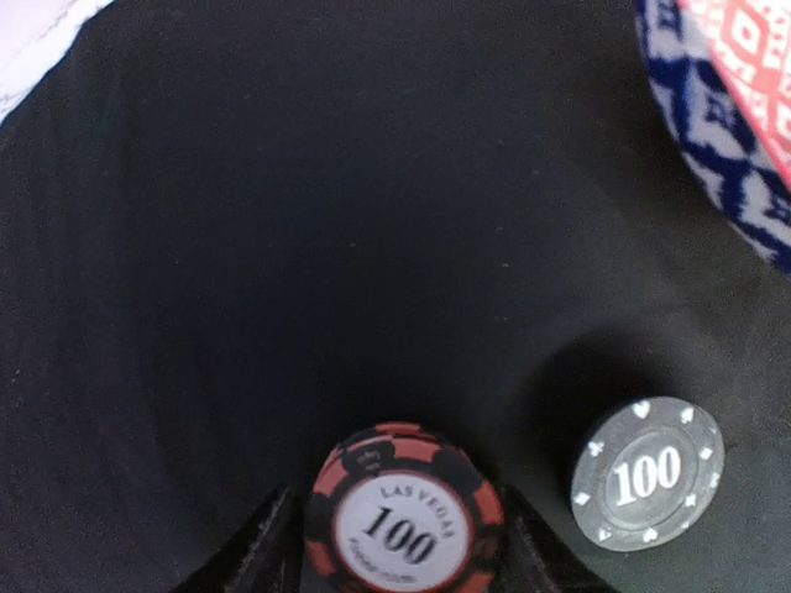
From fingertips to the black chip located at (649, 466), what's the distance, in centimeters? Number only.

6.0

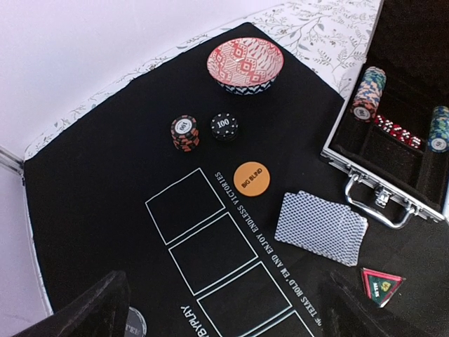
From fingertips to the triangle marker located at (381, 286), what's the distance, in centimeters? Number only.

26.3

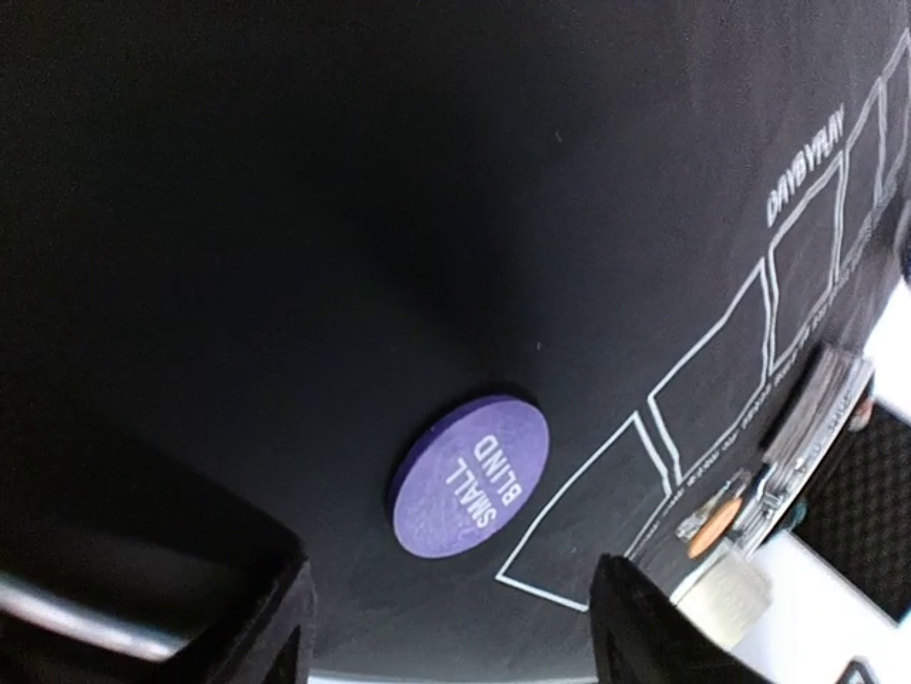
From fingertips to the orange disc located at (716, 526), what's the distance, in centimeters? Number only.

25.0

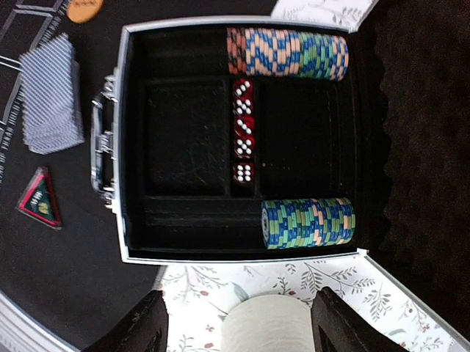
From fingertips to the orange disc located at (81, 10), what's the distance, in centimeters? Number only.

31.9

